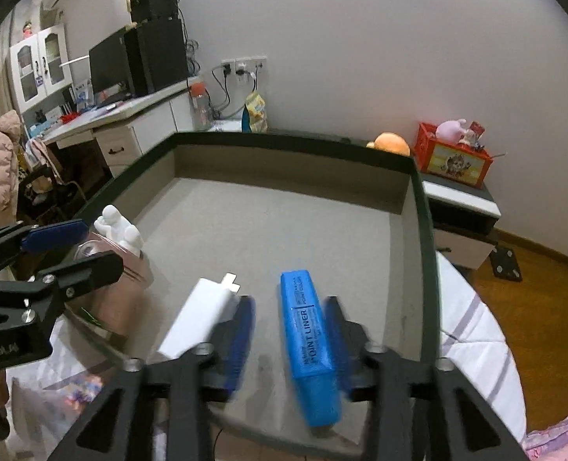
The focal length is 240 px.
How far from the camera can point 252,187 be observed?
259mm

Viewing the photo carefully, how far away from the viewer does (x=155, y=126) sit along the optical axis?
0.86 metres

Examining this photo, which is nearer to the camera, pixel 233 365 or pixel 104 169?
pixel 233 365

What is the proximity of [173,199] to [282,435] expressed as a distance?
0.813 feet

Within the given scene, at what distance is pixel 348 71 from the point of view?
863 millimetres

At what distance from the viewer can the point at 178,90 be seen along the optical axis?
3.019 feet

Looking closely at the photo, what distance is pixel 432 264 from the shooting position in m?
0.12

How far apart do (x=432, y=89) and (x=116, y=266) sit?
118.6 centimetres

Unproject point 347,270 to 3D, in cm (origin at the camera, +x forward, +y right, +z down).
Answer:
(17.7, 4.8, 3.0)

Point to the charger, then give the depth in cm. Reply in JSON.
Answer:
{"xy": [201, 315], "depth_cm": 11.4}

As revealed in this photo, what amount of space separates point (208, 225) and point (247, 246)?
4.8 centimetres

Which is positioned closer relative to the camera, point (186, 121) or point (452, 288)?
point (452, 288)

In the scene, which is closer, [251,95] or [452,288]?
[452,288]

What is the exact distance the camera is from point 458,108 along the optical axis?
77.5 centimetres

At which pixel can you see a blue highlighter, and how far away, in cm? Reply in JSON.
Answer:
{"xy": [309, 339], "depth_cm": 12.4}

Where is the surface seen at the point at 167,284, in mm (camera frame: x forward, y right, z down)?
(173, -93, 42)

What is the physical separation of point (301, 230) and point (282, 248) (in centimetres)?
2.5

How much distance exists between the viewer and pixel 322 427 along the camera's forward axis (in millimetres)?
100

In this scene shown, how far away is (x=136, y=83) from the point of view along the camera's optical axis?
78.7 cm
